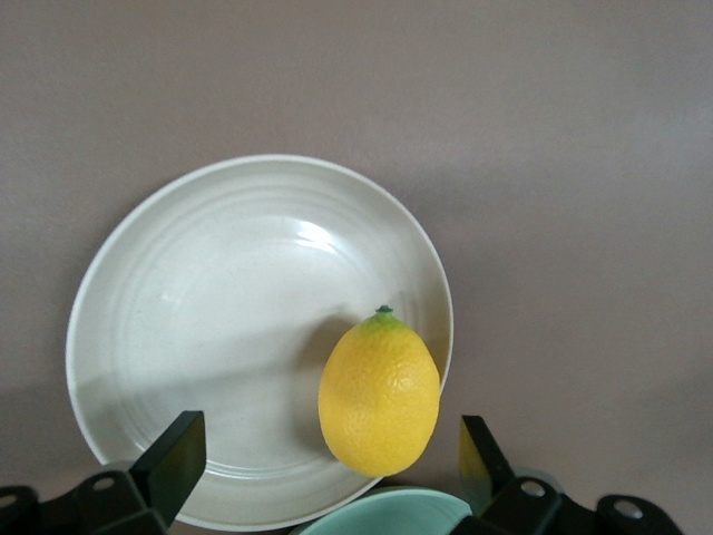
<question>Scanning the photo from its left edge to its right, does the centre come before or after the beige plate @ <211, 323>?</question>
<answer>after</answer>
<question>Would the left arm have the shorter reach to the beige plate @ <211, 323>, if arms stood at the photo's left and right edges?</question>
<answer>yes</answer>
